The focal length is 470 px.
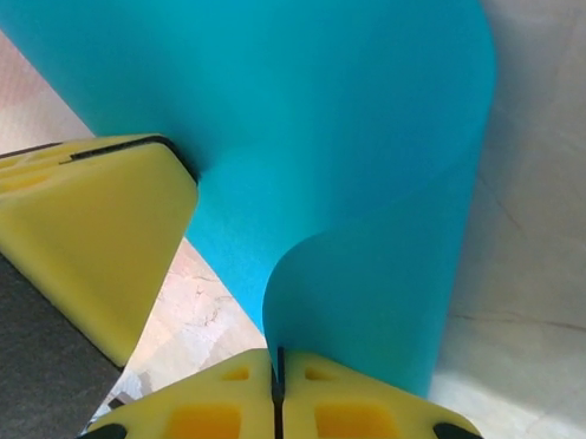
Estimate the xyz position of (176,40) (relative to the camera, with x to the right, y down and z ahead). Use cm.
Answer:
(-2.1, -3.2, 8.1)

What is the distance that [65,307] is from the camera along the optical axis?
0.075m

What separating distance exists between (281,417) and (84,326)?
3.6 centimetres

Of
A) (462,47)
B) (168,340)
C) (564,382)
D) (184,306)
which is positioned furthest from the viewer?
(168,340)

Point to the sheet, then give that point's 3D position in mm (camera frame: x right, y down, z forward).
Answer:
[312, 67], at (3, -22, 66)

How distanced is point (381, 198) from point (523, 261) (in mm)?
22

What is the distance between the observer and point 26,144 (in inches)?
7.09

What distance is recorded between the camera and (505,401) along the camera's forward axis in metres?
0.084

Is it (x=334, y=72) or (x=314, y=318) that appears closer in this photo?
(x=334, y=72)

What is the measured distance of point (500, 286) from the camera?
0.228ft

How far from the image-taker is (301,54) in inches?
2.60

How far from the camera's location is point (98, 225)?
0.079m

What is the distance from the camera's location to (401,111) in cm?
6.2

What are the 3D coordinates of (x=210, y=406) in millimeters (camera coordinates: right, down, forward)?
(-12, 28, 71)

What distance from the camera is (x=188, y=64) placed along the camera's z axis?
0.083 meters

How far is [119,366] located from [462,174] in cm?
6.5

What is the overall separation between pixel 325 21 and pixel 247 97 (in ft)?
0.073

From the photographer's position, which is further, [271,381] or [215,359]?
[215,359]
